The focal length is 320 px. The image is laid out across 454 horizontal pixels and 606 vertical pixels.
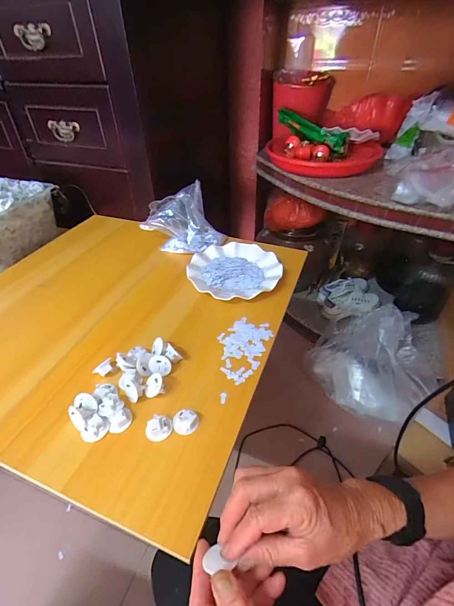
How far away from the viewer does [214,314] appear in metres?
0.565

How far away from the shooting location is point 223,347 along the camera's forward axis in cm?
50.8

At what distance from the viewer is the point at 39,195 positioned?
0.777 meters

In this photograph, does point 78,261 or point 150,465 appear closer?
point 150,465

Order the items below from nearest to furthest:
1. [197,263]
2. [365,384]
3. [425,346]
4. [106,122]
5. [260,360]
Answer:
[260,360]
[197,263]
[106,122]
[365,384]
[425,346]

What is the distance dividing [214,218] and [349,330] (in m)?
0.817

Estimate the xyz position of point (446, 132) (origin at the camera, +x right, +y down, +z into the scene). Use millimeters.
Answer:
(557, -431, 806)

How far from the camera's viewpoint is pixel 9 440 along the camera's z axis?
0.398 metres

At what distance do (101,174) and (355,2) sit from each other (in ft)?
2.665

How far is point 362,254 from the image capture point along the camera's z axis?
4.412ft

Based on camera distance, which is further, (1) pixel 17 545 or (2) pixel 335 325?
(2) pixel 335 325

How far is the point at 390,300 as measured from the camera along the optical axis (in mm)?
1307

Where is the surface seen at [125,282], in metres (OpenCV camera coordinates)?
(-0.205, -0.041, 0.643)

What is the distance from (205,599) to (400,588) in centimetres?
23.7

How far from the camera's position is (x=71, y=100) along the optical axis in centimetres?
72.9

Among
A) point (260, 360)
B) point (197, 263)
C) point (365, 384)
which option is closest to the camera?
point (260, 360)

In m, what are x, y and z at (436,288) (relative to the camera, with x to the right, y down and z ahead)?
(0.743, -0.051, 1.124)

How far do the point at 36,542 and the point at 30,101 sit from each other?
1.053 meters

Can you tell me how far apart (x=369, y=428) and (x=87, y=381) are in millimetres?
856

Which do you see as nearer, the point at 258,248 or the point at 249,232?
the point at 258,248

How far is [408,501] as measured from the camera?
30.4 centimetres

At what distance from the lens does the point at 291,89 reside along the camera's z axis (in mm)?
1022

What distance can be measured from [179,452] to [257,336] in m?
0.213
